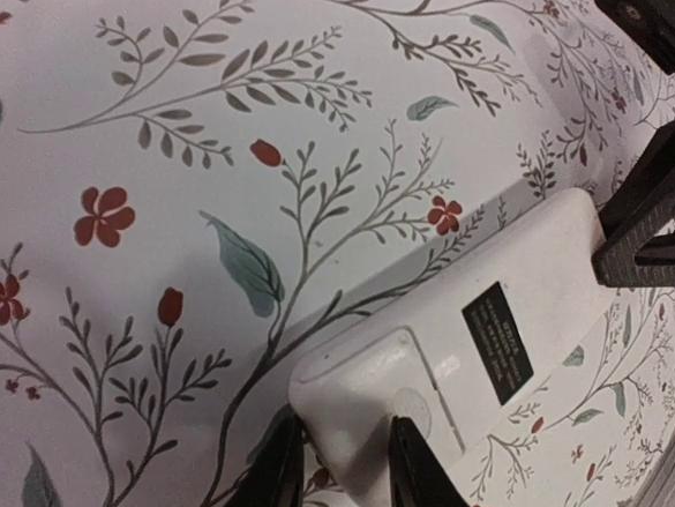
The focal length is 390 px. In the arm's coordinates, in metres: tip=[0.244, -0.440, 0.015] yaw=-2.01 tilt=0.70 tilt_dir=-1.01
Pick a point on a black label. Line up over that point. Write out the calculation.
Black label: pixel (489, 317)
Going straight down, the gripper lands at: (347, 437)
Gap right in the picture ≈ 0.045 m
Gap up in the picture ≈ 0.030 m
Picture right, in the arm's axes = (cos(yaw), sin(yaw)) = (cos(-2.01), sin(-2.01)) = (-0.425, -0.905)
Picture up, in the arm's axes = (-sin(yaw), cos(yaw)) = (0.905, -0.425)
Move = gap right × picture right + gap up × picture up = 0.045 × (-0.425, -0.905) + 0.030 × (0.905, -0.425) = (0.008, -0.053) m
Target = tip + move = (0.244, -0.440) + (0.008, -0.053) = (0.252, -0.493) m
Length of the move = √(0.008² + (-0.053)²) = 0.054 m
Lined up already (within 0.02 m)? 0.054 ≥ 0.02, so no
